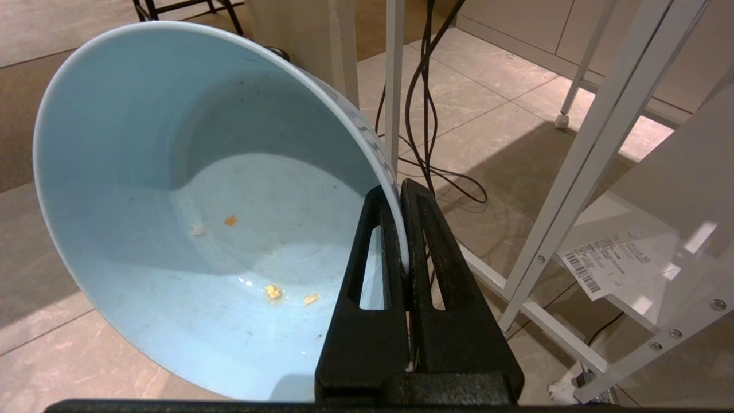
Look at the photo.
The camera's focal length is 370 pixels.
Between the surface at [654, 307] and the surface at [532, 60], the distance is 1342 millimeters.
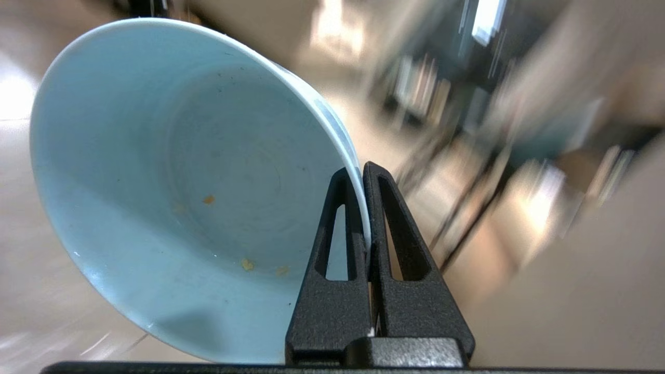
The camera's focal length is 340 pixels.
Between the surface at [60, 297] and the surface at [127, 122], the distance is 623 millimeters.
